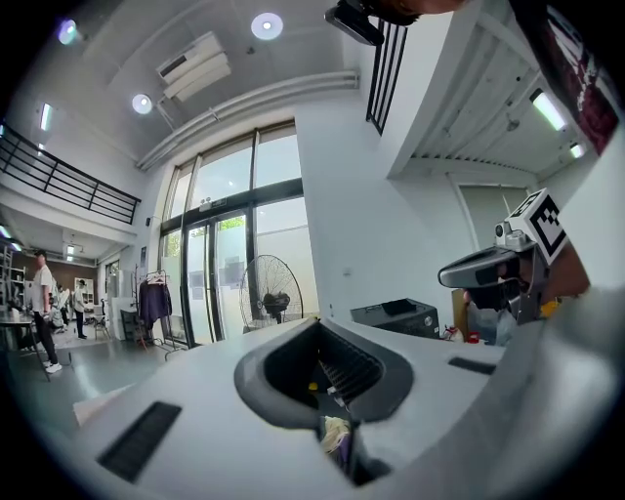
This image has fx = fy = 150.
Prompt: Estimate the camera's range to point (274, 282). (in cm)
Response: 202.6 cm

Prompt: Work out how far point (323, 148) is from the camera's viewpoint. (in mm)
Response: 1967 mm

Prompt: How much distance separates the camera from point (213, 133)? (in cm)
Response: 235.7 cm

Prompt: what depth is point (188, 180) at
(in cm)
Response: 268.1 cm

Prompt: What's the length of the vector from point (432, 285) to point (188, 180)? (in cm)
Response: 503.7 cm

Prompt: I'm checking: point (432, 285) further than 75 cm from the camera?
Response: yes

